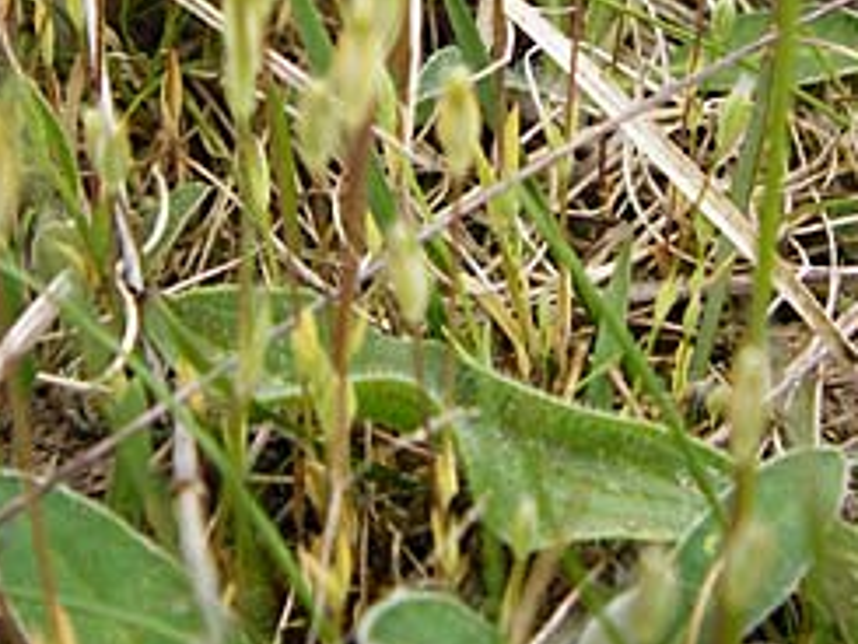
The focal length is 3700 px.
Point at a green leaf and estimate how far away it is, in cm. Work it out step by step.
Pixel: (488, 428)
Edges: (159, 302), (698, 512)
Span in pixels = √((698 - 159)² + (512 - 302)²) = 578 px
Actual span ≈ 2.8 cm
Depth = focal length × actual span / span in pixels = 3700 × 2.8 / 578 = 17.9 cm
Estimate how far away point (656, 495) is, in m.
0.181
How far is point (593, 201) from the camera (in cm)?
21.2
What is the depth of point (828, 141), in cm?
21.4
